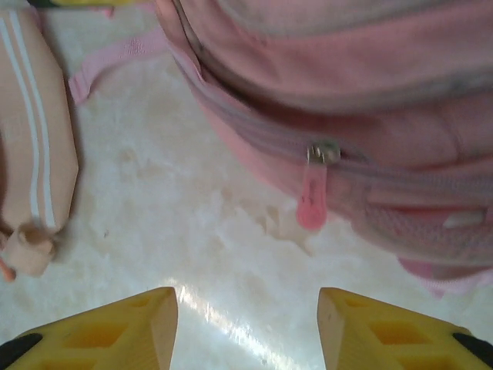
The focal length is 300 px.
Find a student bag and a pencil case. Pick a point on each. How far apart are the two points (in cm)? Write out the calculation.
Student bag: pixel (347, 70), depth ≈ 14.6 cm
Pencil case: pixel (31, 153), depth ≈ 26.6 cm
Offset across the image ≈ 24.1 cm
Depth offset = 26.6 - 14.6 = 12.0 cm
Total distance = sqrt(offset across the image^2 + depth offset^2) = sqrt(24.1^2 + 12.0^2) = 26.9 cm
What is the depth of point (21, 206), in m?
0.265
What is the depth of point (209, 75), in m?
0.151
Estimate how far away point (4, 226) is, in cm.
26.6
